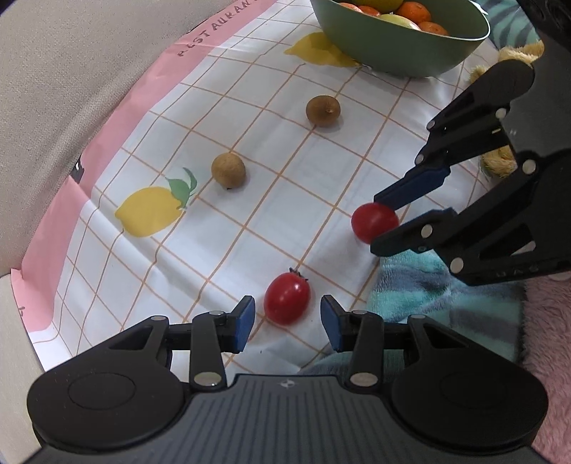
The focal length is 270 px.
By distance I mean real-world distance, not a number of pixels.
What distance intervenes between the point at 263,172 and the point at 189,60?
0.20m

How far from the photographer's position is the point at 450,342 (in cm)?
7.3

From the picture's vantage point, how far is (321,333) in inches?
6.69

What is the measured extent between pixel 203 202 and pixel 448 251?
175 mm

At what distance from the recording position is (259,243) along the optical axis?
19.4 cm

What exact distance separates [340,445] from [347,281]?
0.495 feet

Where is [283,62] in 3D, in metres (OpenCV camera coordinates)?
(-0.004, -0.179, 0.228)

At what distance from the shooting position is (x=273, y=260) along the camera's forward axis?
19.1cm

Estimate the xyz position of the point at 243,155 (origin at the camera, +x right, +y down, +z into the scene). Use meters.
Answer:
(-0.035, -0.068, 0.209)

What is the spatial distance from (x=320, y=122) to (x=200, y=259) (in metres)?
0.14

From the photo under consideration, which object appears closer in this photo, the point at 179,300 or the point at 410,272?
the point at 410,272

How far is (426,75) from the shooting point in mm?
198

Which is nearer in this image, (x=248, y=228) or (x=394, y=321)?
(x=394, y=321)

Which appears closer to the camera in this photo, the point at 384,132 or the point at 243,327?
the point at 243,327

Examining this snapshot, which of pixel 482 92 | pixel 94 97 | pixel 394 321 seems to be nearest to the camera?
pixel 482 92

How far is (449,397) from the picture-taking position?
0.05 metres

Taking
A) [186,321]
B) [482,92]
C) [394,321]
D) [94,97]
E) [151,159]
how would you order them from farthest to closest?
[94,97] > [151,159] > [186,321] > [394,321] > [482,92]

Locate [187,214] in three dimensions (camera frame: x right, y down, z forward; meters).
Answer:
(-0.079, -0.020, 0.203)

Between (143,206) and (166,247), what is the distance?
4.7 cm

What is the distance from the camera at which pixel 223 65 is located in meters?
0.24

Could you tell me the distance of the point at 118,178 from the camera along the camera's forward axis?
0.719 feet

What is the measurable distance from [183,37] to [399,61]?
0.965 ft

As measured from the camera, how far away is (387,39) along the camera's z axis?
0.16 meters
